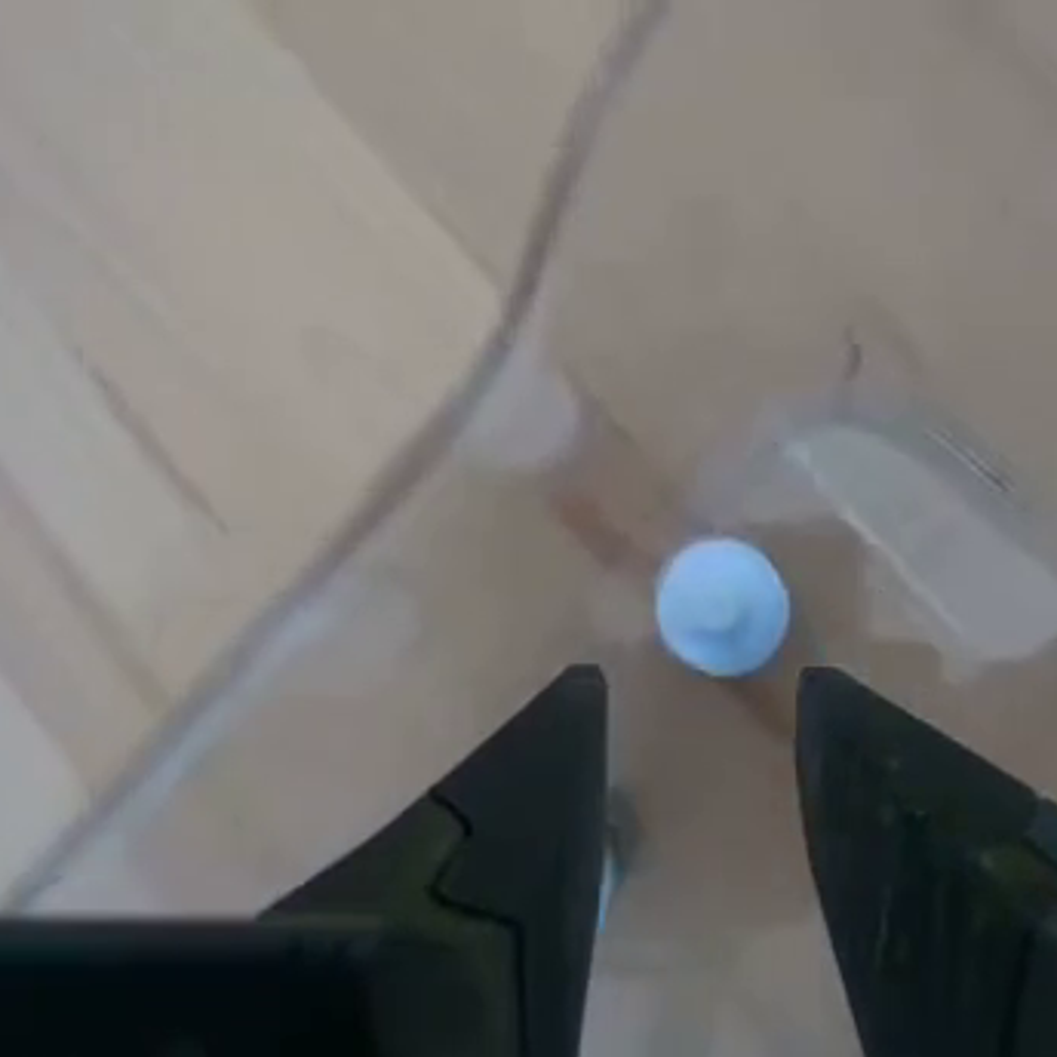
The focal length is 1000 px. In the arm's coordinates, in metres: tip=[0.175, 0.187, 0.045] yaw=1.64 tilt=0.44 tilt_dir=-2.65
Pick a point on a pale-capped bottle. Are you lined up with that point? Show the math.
Pale-capped bottle: pixel (720, 603)
Spot straight below the gripper: (749, 677)
Gap right in the image ≈ -0.004 m
Gap up in the image ≈ 0.012 m
Image right, in the arm's axes = (cos(yaw), sin(yaw)) = (cos(1.64), sin(1.64)) = (-0.069, 0.998)
Image up, in the arm's axes = (-sin(yaw), cos(yaw)) = (-0.998, -0.069)
Move = gap right * image right + gap up * image up = -0.004 * (-0.069, 0.998) + 0.012 * (-0.998, -0.069) = (-0.012, -0.005) m
Target = tip + move = (0.175, 0.187) + (-0.012, -0.005) = (0.163, 0.182) m
Length of the move = sqrt((-0.012)^2 + (-0.005)^2) = 0.013 m
Lined up (within 0.02 m)? 0.013 < 0.02, so yes
